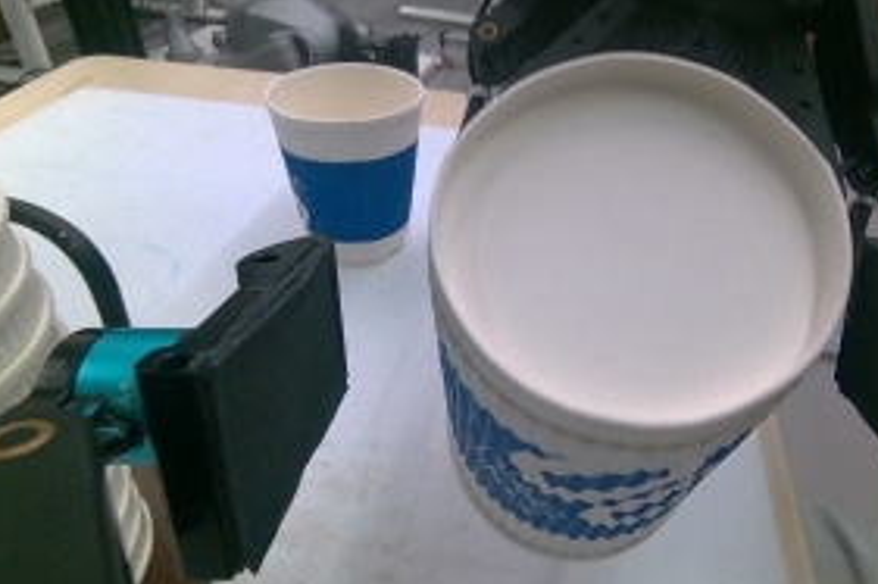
I need the width of the cup at 354,92. Answer: 2.5 inches
